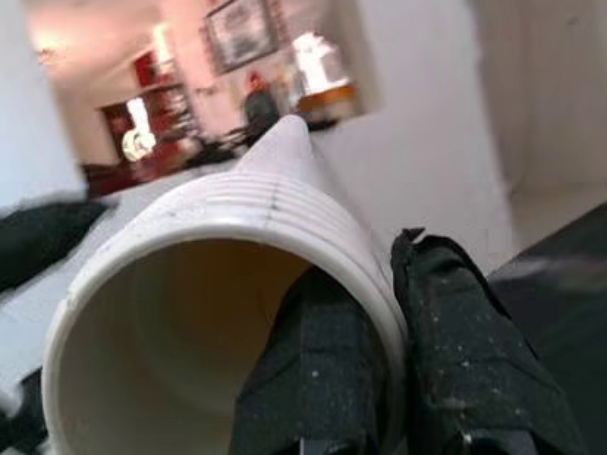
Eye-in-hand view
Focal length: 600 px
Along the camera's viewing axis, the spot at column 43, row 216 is 20.9 cm out.
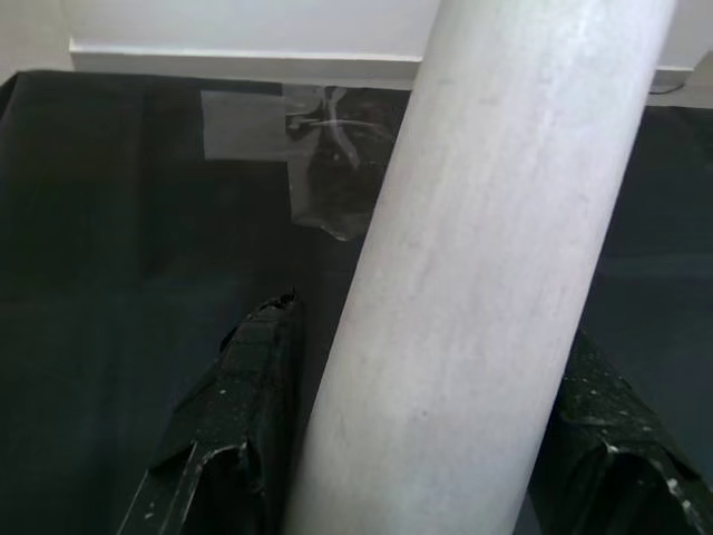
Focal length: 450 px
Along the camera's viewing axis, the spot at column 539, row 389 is 6.2 cm out.
